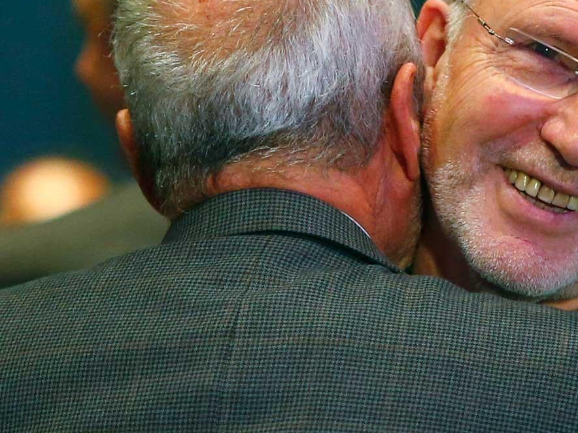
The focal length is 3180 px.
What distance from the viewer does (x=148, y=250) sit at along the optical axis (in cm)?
360

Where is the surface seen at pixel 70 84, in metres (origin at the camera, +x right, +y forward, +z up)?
(-1.02, 14.96, 0.62)

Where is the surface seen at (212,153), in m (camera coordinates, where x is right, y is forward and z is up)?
(-0.09, 3.60, 0.07)

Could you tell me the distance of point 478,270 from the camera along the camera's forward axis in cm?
426

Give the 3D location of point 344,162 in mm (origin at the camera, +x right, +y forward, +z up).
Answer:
(63, 3636, 62)

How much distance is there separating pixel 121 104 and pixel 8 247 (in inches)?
23.4

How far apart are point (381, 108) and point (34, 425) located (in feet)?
1.92

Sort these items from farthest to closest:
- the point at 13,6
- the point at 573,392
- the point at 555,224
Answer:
the point at 13,6
the point at 555,224
the point at 573,392

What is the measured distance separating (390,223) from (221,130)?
36cm

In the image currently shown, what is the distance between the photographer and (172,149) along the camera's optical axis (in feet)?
11.9

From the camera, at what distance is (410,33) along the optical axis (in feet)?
12.4

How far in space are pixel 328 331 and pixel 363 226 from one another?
17.3 inches

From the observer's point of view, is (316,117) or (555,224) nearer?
(316,117)

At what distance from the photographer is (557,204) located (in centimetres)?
423

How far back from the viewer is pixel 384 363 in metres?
3.24

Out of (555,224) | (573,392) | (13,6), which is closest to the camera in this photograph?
(573,392)

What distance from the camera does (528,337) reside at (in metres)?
3.28

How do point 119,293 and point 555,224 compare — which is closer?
point 119,293

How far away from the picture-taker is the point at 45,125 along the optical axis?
1495 cm

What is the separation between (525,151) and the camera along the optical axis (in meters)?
4.23

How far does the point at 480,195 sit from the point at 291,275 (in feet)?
2.82

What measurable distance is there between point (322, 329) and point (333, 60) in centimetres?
40

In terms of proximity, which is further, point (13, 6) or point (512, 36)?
point (13, 6)
